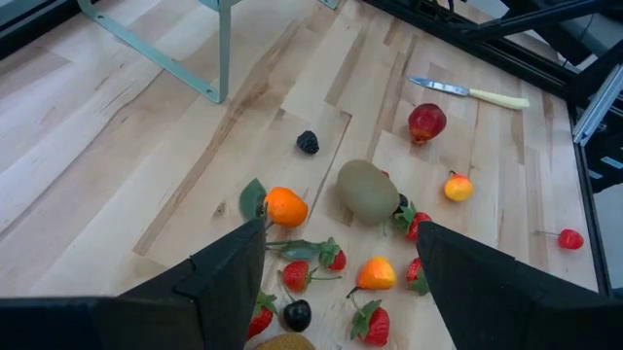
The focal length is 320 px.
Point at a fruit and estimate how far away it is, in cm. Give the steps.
Position in the image: (426, 117)
Edges: (410, 132), (441, 110)
Size in pixels = √((441 - 410)² + (132 - 110)²) = 38 px
Real size ≈ 4.8 cm
Distance = focal length × real size / size in pixels = 320 × 4.8 / 38 = 40.4 cm
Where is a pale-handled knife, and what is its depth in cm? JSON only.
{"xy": [511, 102], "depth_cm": 51.4}
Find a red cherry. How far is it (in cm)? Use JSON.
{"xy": [569, 238], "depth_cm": 39.1}
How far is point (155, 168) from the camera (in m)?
0.31
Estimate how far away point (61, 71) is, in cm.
33.5
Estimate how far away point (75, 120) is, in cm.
31.2
